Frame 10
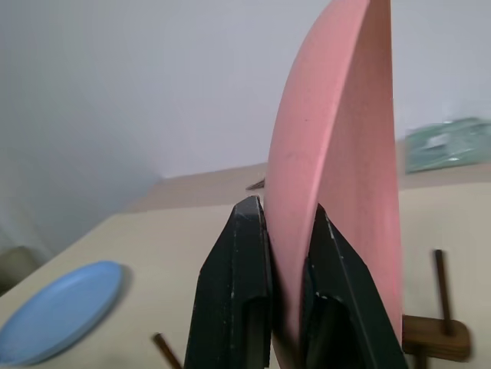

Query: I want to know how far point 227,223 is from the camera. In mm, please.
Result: 72 mm
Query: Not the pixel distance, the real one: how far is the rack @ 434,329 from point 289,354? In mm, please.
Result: 229 mm
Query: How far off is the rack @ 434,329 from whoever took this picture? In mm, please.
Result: 229 mm
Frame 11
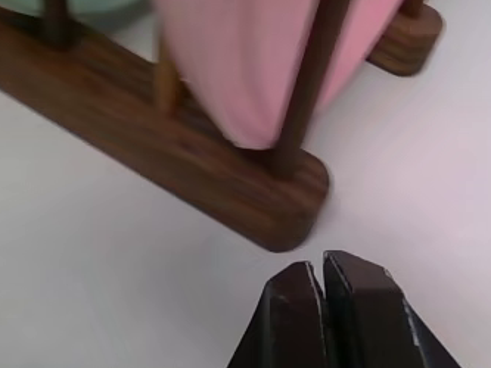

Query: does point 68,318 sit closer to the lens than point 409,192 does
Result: yes
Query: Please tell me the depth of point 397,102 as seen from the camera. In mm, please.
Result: 219 mm
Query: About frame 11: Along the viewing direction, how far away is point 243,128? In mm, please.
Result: 145 mm
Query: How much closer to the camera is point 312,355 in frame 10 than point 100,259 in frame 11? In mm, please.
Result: 102 mm
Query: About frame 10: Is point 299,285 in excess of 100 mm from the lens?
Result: no
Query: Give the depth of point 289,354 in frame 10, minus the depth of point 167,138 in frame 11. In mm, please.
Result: -102 mm
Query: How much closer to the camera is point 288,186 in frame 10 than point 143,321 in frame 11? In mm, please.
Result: 85 mm
